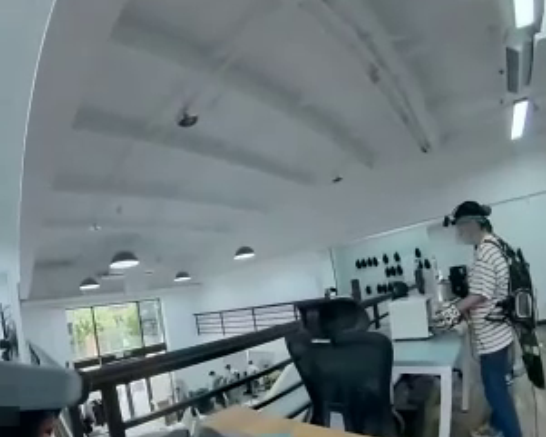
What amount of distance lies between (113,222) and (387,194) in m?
5.73

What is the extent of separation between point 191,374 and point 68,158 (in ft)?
18.18

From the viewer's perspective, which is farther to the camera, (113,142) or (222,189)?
(222,189)

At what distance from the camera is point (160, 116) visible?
3308 millimetres

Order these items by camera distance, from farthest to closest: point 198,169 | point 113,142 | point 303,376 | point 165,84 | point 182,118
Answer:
1. point 198,169
2. point 113,142
3. point 165,84
4. point 182,118
5. point 303,376

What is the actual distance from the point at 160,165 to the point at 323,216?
3.95 meters

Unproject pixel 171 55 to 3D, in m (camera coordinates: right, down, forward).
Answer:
(-0.877, -1.641, 2.517)

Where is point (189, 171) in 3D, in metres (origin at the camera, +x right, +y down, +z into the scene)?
(-1.413, -0.867, 4.764)

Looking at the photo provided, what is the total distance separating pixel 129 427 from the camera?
713 millimetres

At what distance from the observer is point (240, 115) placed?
3.76m

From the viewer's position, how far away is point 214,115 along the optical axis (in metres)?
3.61

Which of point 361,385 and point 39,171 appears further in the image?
point 39,171

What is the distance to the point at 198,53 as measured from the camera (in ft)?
8.58

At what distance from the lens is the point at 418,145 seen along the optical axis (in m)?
5.45

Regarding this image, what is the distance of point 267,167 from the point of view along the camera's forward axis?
5346mm

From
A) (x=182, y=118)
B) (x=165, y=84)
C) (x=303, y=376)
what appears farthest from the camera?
(x=165, y=84)

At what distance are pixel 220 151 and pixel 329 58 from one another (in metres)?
2.13

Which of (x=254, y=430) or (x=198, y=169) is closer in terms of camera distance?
(x=254, y=430)

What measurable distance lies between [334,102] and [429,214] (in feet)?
9.99

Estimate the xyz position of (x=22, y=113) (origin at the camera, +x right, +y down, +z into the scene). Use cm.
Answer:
(-250.5, -134.2, 220.8)

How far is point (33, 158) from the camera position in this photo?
1163 mm

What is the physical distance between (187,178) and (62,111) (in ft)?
13.21

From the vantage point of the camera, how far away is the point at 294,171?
5868 mm
